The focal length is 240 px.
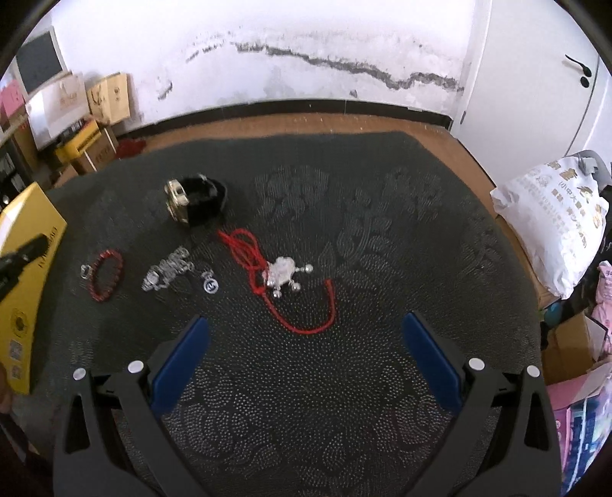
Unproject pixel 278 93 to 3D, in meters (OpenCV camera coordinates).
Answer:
(-0.179, -0.977, 1.212)

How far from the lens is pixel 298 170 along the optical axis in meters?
0.289

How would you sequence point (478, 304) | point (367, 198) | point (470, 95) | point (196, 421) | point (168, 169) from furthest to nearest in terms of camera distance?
point (470, 95)
point (168, 169)
point (367, 198)
point (478, 304)
point (196, 421)

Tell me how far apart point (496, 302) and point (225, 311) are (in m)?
0.271

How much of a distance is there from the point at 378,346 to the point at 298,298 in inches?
3.09

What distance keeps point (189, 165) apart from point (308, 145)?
181 mm

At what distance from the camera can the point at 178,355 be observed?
76 mm

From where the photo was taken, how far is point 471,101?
100.6cm

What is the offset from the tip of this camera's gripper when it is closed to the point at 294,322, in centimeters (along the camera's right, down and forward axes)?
(-1.1, 2.1, 5.3)

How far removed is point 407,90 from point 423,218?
58.20 inches

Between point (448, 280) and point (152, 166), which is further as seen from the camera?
point (152, 166)

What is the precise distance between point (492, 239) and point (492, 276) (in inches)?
2.40

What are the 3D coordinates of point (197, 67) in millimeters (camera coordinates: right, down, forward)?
(-665, -1112, 972)

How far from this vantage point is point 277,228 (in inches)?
9.26

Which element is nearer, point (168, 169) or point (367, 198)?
point (367, 198)

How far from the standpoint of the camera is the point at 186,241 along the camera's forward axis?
226 mm

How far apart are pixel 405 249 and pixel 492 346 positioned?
5.48 inches

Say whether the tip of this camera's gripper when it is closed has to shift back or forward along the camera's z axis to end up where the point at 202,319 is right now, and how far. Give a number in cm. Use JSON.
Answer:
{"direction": "back", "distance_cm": 2.6}

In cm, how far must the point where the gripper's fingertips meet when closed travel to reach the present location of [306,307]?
6.1

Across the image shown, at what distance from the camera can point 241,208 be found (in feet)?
0.824

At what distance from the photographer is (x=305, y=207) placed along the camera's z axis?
25.3 centimetres

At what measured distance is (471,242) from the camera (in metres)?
0.229

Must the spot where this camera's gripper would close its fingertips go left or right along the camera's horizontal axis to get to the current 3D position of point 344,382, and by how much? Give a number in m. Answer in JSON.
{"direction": "right", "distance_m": 0.027}

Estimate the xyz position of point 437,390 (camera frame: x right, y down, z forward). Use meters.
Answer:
(0.050, 0.054, 0.068)

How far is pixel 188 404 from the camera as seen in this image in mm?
139

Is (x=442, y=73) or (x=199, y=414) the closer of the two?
(x=199, y=414)

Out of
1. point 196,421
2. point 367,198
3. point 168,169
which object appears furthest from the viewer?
point 168,169
